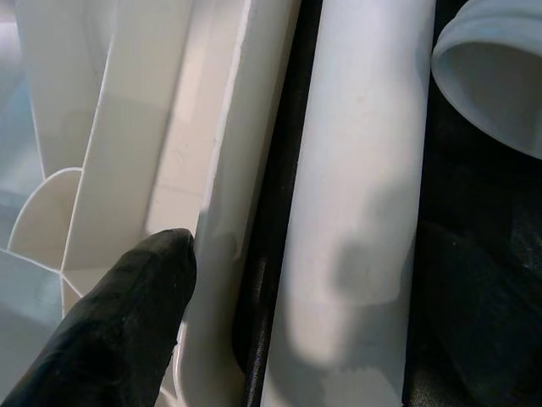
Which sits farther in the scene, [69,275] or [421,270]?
[69,275]

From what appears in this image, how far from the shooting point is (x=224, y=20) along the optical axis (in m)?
0.177

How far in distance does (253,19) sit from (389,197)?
6.6cm

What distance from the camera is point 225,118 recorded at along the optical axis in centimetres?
9.9

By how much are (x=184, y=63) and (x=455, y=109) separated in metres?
0.137

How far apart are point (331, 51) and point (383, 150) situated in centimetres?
3.5

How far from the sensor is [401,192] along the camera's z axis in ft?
0.300

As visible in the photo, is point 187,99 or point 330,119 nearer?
point 330,119

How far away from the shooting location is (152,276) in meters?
0.072

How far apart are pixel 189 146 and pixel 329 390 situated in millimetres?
128

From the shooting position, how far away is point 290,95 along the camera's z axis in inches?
5.07

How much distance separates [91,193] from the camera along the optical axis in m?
0.155

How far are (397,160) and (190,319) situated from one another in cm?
7.2

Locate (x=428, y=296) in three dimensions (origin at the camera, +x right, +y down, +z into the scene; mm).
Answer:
(40, 25, 87)

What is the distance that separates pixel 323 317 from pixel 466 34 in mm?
75

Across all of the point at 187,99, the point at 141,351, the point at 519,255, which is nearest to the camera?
the point at 141,351

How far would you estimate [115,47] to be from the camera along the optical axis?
0.531 feet

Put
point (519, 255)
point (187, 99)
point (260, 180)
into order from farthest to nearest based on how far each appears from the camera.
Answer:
point (187, 99)
point (260, 180)
point (519, 255)

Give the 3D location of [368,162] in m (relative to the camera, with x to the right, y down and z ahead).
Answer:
(0.026, -0.010, 0.092)

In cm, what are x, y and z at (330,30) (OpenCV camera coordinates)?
(1.8, -5.2, 10.5)

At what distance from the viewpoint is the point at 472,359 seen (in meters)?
0.069

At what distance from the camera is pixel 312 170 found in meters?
0.097

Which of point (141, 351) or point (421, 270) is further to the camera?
point (421, 270)
